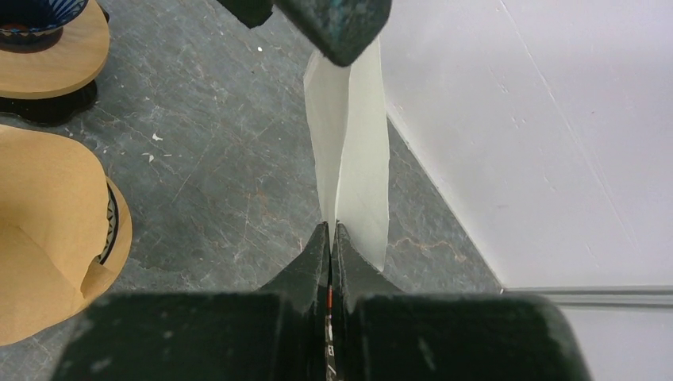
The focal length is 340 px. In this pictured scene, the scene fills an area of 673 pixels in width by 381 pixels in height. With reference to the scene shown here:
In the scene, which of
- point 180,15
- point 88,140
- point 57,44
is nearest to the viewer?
point 57,44

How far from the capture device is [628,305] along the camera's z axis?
0.563m

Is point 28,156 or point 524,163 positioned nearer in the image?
point 28,156

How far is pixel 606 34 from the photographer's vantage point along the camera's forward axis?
41.0 cm

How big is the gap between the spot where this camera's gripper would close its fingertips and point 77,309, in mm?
132

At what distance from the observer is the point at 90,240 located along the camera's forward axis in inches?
6.87

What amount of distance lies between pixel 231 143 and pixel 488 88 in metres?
0.387

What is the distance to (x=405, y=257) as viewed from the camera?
1.845 ft

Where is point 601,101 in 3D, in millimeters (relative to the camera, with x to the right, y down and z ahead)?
(353, -119, 449)

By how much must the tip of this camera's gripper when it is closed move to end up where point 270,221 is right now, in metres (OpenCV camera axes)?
(-0.080, 0.022, 0.286)

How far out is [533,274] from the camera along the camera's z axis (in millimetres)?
671

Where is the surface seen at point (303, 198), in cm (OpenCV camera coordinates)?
(-4.3, 1.0, 47.3)

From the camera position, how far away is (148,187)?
0.362m

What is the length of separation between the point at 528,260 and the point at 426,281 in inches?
9.30

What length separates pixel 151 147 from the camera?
37.3 centimetres

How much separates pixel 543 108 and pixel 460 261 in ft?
0.989

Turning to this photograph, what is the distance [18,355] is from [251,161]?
27.9cm

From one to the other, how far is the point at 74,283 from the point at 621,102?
1.939 ft

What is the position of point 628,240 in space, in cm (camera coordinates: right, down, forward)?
(46.0, 7.6, 53.1)

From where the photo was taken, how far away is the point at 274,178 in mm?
454

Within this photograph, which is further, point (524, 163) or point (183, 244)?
point (524, 163)

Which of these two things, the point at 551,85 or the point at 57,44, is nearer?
the point at 57,44

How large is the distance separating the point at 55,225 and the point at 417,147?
1.817ft

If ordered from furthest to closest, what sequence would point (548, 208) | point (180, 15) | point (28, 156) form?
point (548, 208), point (180, 15), point (28, 156)

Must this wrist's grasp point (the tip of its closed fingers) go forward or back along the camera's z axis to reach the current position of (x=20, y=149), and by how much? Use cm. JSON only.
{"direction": "forward", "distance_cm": 2.1}

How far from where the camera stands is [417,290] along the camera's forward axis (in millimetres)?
561

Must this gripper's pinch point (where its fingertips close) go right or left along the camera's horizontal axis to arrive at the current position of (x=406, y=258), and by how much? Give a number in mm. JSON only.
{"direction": "right", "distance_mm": 120}
